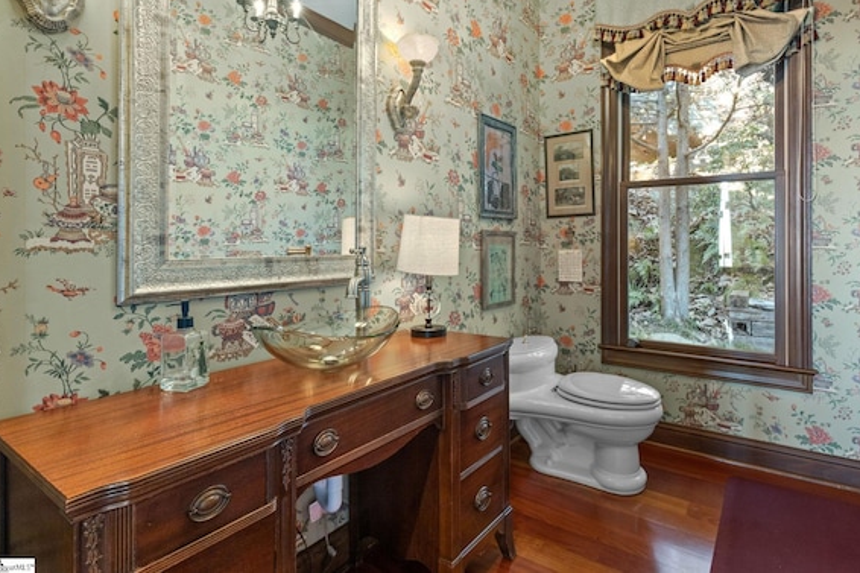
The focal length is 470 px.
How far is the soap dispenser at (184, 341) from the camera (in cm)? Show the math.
Edges: (184, 301), (184, 392)
Physical size ≈ 22.7 cm
Apparent size = 392 − 301 = 91 px
Distance from the camera = focal length × physical size / apparent size = 470 × 22.7 / 91 = 117.2 cm
